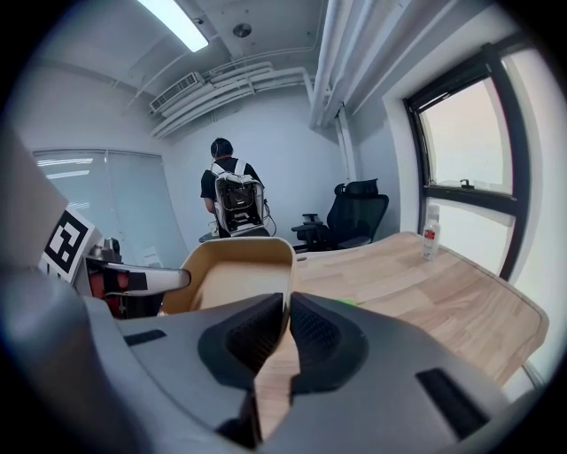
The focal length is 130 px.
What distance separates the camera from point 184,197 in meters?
2.16

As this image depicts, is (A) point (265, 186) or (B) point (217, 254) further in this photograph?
(A) point (265, 186)

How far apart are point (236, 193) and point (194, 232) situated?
79.94 inches

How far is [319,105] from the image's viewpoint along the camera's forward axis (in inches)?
48.53

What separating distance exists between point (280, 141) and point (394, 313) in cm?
229.2

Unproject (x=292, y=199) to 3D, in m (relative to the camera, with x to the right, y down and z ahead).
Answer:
(0.125, -0.432, 2.091)

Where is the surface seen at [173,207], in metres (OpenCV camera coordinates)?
(-2.178, -0.358, 2.154)

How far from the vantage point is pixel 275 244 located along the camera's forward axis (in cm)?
16.1

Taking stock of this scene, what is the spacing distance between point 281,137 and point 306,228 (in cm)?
159.6

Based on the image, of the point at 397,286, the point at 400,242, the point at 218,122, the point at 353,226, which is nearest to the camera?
the point at 397,286

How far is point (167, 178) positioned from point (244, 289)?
3.14m

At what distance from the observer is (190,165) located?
2042 millimetres

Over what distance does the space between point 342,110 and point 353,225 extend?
4.767ft

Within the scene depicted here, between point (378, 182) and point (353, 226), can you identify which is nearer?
point (353, 226)

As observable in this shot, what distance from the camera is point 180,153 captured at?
6.552ft

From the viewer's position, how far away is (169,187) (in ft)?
6.92

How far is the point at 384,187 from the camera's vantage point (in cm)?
116.6

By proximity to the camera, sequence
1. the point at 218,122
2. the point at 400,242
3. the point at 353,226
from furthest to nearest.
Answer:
the point at 218,122, the point at 353,226, the point at 400,242

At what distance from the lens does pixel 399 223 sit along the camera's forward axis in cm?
102.0

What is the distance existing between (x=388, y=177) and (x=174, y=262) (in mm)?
3290

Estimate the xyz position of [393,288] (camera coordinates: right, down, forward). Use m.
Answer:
(0.325, 0.186, 0.313)

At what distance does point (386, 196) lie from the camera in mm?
866
